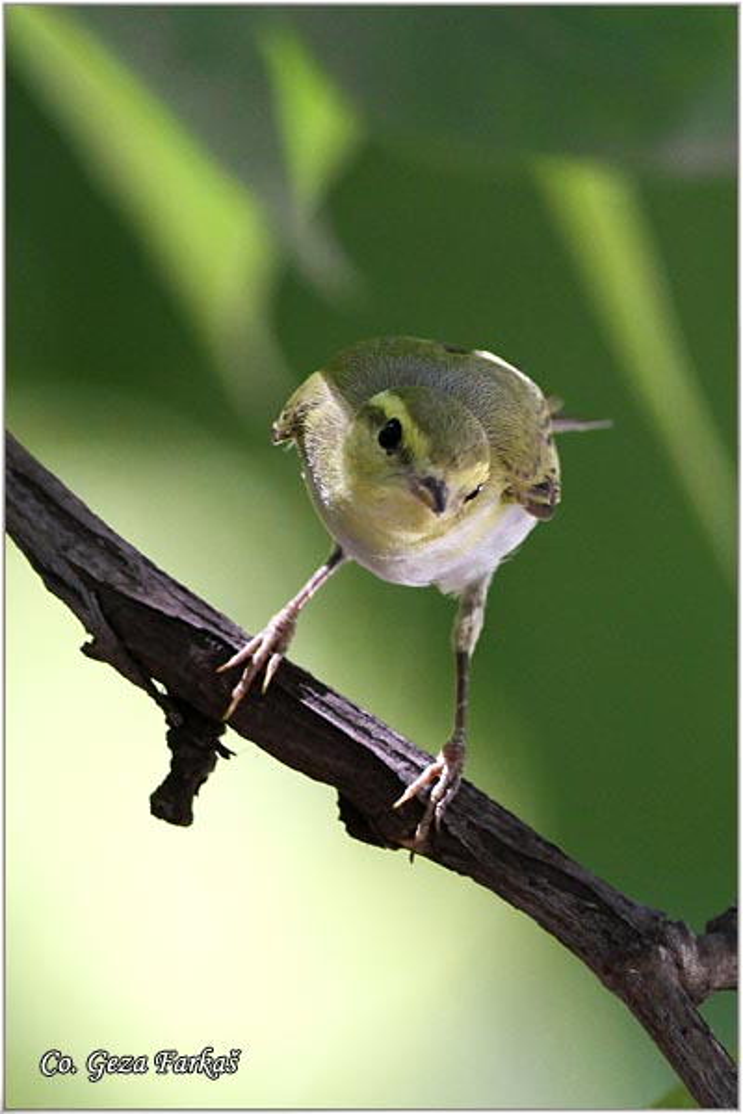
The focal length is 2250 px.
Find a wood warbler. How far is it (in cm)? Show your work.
Location: (420, 492)
Endpoints: (413, 845), (439, 344)
Apparent size = √((439 − 413)² + (845 − 344)²) = 502 px
Actual size ≈ 6.7 cm
Distance from the camera = focal length × actual size / apparent size = 2250 × 6.7 / 502 = 30.0 cm
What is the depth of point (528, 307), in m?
0.332
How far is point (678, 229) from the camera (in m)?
0.324
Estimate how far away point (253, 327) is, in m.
0.289
